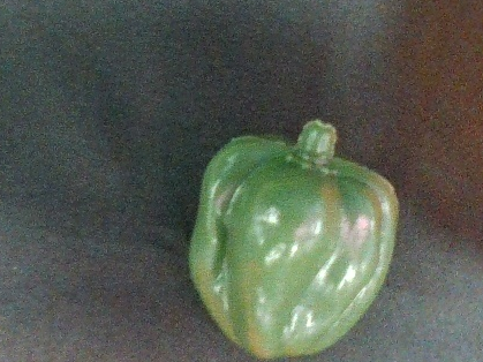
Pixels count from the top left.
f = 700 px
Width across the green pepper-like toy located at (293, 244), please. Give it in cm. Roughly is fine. 6 cm
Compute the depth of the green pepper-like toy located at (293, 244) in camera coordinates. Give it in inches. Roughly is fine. 7 in
